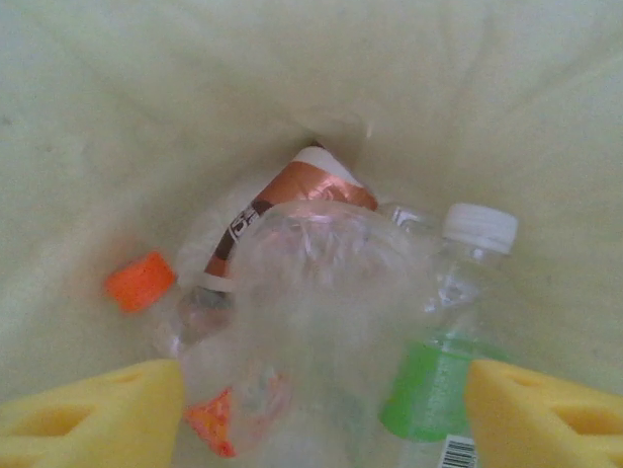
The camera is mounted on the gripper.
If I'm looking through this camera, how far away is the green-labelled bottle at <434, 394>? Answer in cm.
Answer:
16.5cm
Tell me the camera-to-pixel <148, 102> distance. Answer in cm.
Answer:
13.2cm
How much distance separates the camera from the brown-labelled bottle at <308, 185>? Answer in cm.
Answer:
21.0cm
